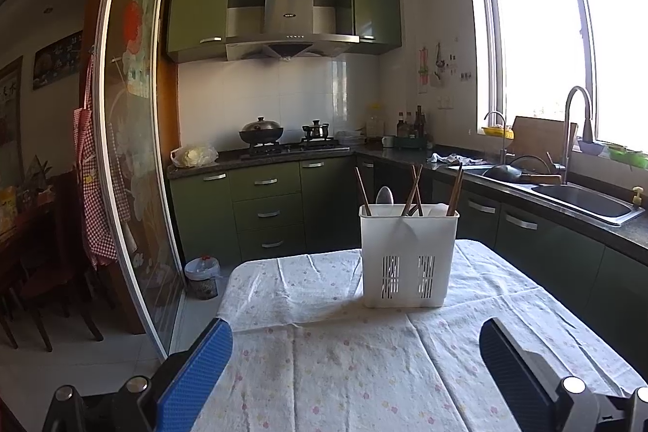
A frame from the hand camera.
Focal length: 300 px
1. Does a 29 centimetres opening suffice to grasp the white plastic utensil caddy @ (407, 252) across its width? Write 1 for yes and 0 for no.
1
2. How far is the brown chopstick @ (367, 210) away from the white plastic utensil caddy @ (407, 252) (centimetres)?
Roughly 8.9 centimetres.
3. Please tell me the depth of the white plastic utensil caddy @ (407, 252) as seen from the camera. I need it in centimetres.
I'd estimate 43.4 centimetres.
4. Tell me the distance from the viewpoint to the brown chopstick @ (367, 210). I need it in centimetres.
Its depth is about 46.0 centimetres.
